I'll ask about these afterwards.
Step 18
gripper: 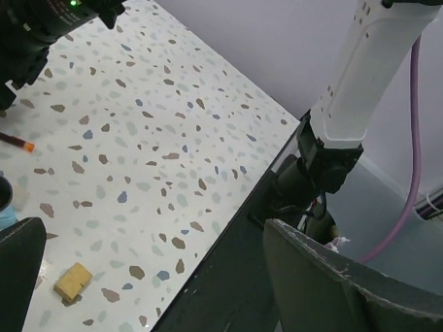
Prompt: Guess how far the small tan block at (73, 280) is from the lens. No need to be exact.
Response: Approximately 0.37 meters.

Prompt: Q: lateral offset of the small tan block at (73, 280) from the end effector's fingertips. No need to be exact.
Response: 0.09 meters to the left.

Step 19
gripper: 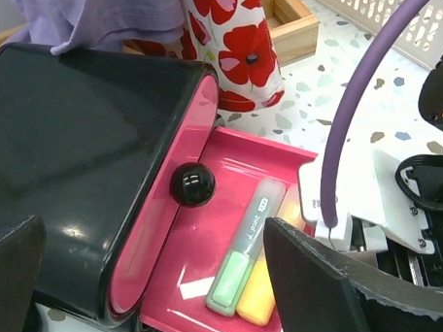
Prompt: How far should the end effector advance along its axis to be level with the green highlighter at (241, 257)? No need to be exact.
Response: Approximately 0.06 meters.

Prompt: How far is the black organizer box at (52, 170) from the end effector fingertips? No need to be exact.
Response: Approximately 0.12 meters.

